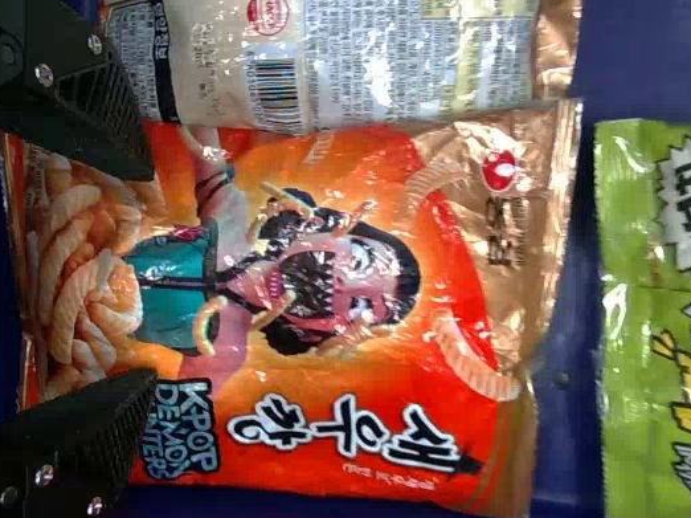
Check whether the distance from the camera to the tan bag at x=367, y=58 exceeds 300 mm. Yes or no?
no
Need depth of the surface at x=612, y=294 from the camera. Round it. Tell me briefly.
Looking through the camera, the surface at x=612, y=294 is about 21 cm away.
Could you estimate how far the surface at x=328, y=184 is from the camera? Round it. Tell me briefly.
The surface at x=328, y=184 sits 18 cm from the camera.
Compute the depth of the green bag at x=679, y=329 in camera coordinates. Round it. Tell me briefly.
Along the camera's viewing axis, the green bag at x=679, y=329 is 20 cm out.
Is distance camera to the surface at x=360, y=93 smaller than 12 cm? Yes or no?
no
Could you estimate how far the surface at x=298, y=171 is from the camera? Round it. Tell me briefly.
The range from the camera to the surface at x=298, y=171 is 18 cm.
